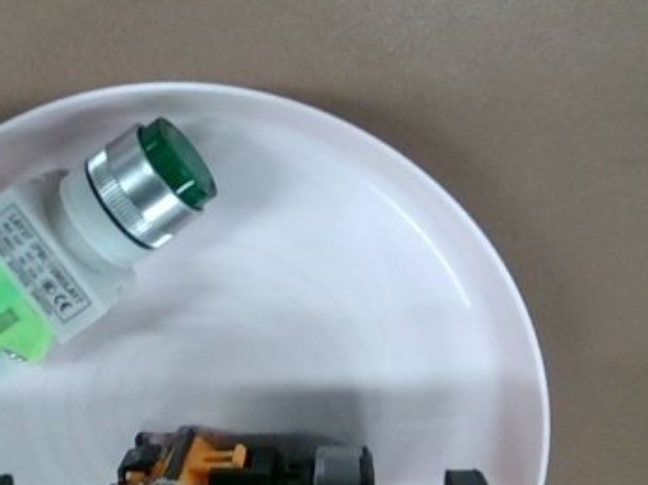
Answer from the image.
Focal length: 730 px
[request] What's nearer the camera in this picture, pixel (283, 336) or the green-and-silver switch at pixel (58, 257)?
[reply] the green-and-silver switch at pixel (58, 257)
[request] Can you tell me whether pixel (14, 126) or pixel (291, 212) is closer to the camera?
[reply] pixel (14, 126)
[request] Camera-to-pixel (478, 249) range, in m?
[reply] 0.177 metres
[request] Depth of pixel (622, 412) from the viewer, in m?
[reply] 0.209 metres
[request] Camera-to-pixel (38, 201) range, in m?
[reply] 0.164 metres
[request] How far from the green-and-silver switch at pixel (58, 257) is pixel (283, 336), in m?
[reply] 0.065 metres
